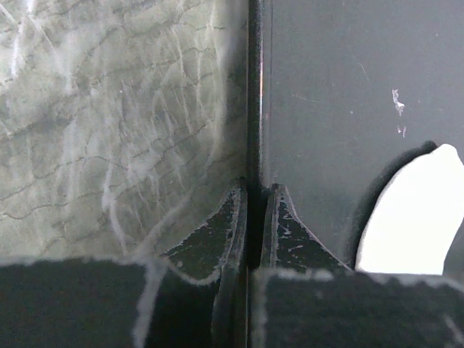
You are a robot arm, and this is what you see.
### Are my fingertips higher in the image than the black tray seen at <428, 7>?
no

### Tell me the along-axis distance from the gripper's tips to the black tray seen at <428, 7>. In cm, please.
~9.7cm

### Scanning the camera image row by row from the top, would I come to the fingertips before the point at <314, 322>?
yes

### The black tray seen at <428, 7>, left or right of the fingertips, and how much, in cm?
right by 7.8cm

